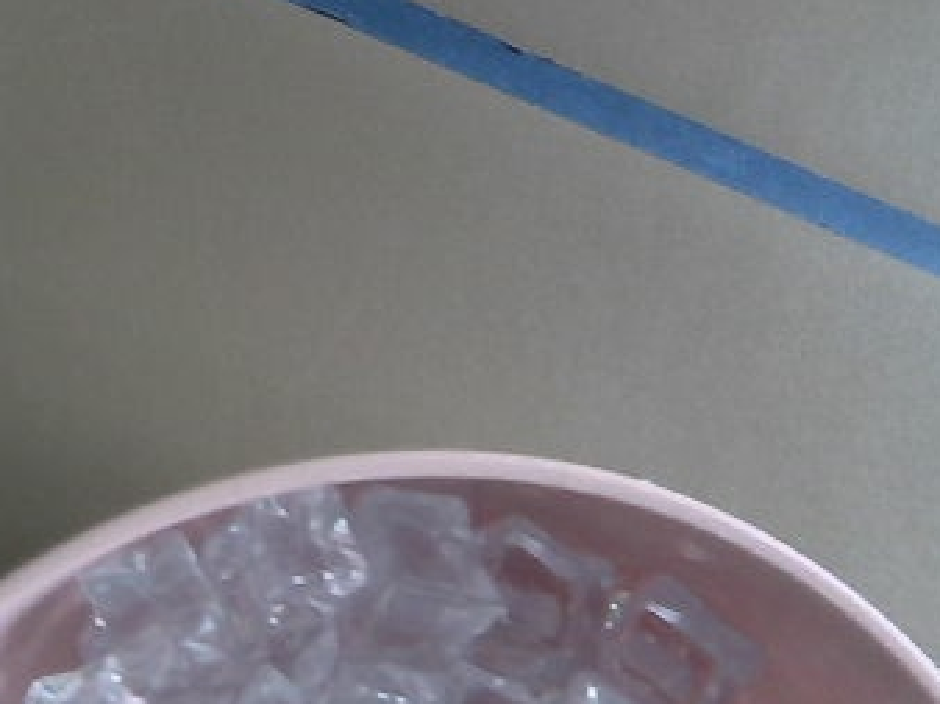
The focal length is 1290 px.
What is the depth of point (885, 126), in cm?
28.1
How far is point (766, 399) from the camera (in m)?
0.28
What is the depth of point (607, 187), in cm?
27.6
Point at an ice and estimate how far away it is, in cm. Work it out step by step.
Pixel: (671, 649)
Endpoints: (609, 601), (728, 700)
Apparent size = sqrt((728 - 609)^2 + (700 - 601)^2) = 155 px
True size ≈ 2.8 cm
Depth = focal length * true size / apparent size = 1290 * 2.8 / 155 = 23.3 cm
